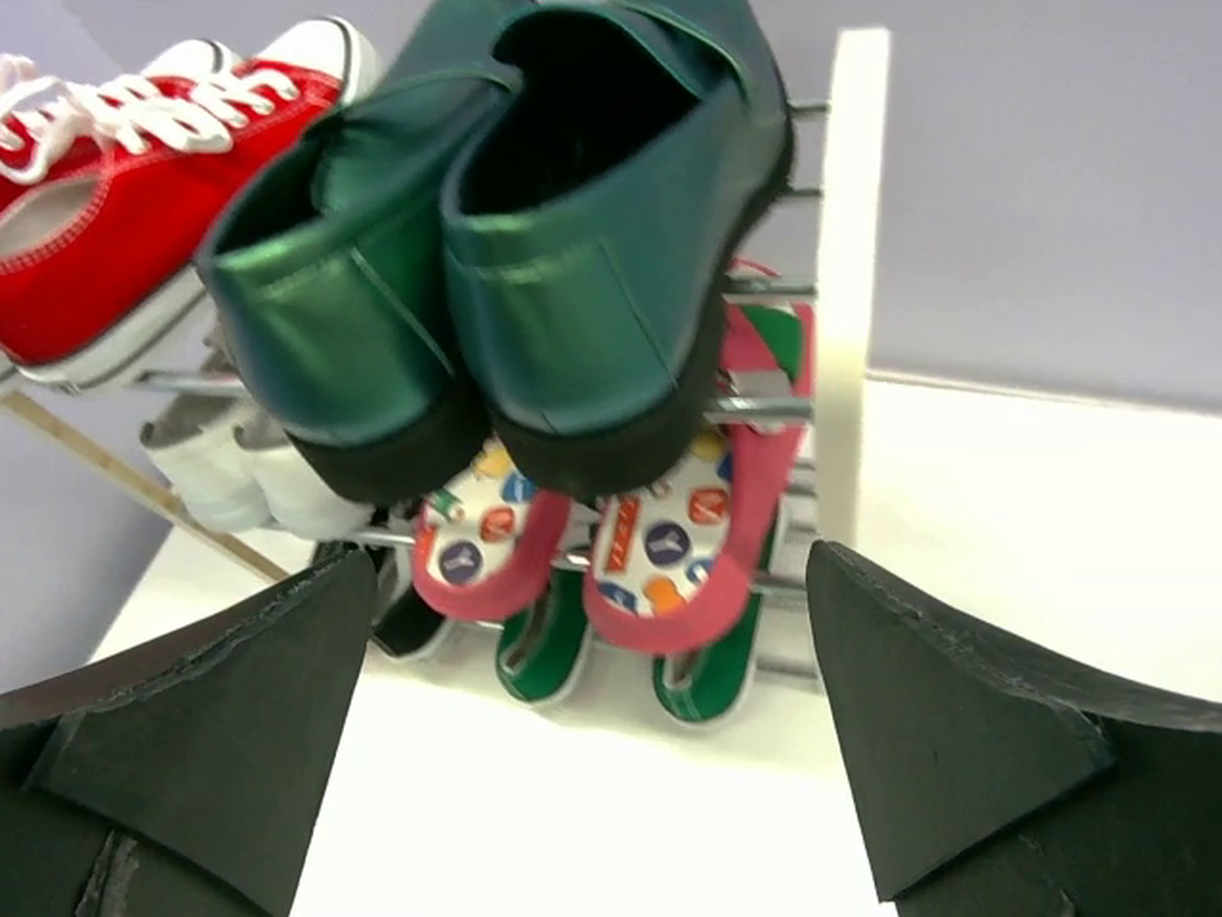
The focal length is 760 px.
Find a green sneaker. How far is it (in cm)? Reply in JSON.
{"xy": [600, 205], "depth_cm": 19.1}
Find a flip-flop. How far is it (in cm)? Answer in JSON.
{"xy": [489, 530], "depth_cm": 41.4}
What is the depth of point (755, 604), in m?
0.538
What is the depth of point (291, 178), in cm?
28.7
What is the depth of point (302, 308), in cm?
21.3
